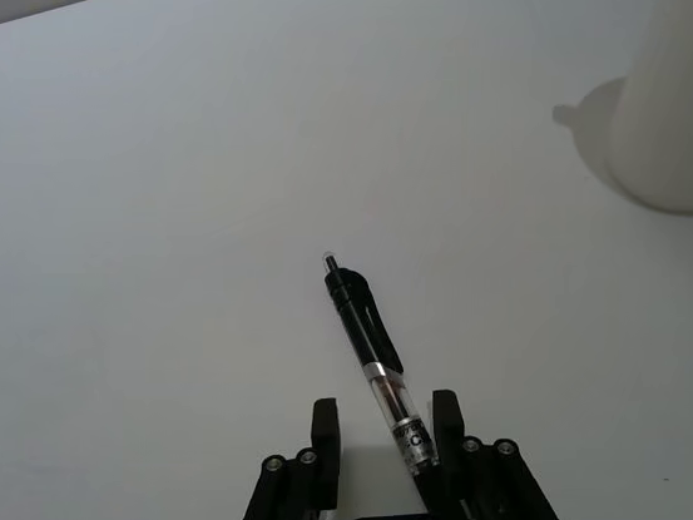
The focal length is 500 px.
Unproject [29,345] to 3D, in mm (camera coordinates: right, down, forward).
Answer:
(-134, 36, 213)

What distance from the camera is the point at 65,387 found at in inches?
7.97

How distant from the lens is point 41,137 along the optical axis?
0.863 ft

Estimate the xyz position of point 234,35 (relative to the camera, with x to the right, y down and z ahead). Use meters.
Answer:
(-0.066, -0.133, 0.291)

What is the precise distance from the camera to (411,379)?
19.5 cm

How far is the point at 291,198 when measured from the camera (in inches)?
9.50

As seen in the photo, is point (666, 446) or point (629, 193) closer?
point (666, 446)

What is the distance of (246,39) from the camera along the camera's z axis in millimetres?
290

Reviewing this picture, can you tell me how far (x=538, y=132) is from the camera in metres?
0.254

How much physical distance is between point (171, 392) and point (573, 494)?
0.509ft

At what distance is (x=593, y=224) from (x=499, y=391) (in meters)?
0.094

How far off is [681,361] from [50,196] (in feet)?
0.969

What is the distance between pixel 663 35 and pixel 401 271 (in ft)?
0.432

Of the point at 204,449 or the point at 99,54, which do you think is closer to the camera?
the point at 204,449

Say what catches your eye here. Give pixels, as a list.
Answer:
- black-and-clear pen (366, 333)

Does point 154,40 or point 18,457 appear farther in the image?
point 154,40

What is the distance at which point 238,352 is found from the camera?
20.5 cm

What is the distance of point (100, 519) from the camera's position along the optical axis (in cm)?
17.9
